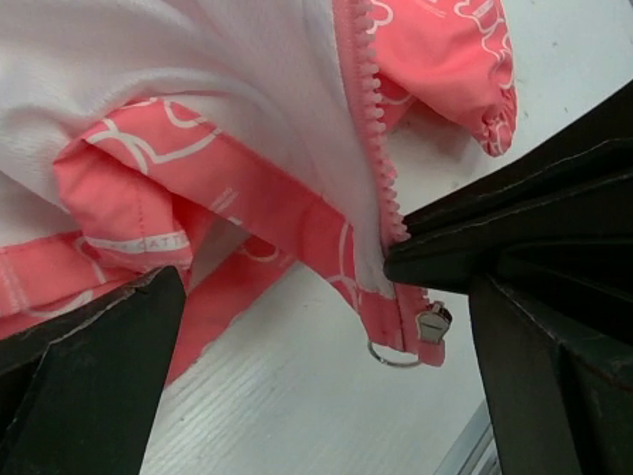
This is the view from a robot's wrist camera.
what sideways move puts the gripper in line with the sleeve cuff @ x=498, y=129?
A. right: 94 mm
B. left: 94 mm
=> A
Along the approach axis only, how far from the fingertips to the sleeve cuff @ x=498, y=129?
A. 163 mm
B. 264 mm
C. 430 mm
=> A
